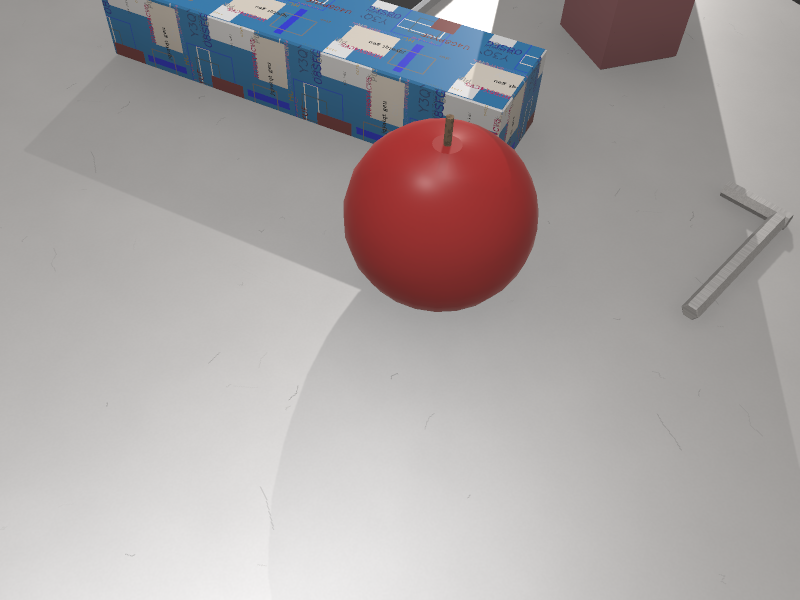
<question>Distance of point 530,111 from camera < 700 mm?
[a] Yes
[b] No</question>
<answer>[a]</answer>
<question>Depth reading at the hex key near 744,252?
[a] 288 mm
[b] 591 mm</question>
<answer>[a]</answer>
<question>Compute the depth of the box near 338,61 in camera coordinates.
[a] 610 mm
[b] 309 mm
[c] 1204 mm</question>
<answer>[b]</answer>
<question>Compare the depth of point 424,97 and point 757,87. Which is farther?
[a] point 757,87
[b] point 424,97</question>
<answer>[a]</answer>
